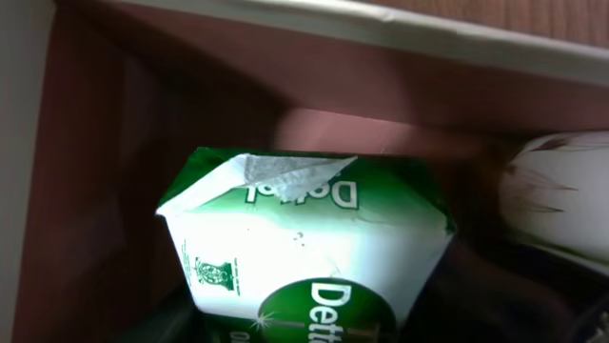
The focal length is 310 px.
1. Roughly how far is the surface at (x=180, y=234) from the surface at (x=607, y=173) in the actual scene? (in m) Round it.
Close to 0.11 metres.
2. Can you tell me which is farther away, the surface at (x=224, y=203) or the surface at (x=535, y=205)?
The more distant is the surface at (x=535, y=205).
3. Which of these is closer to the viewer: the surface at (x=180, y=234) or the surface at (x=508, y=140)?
I'd say the surface at (x=180, y=234).
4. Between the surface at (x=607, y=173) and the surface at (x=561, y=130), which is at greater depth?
The surface at (x=561, y=130) is the more distant one.
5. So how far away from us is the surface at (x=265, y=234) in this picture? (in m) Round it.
It's roughly 0.06 metres from the lens.
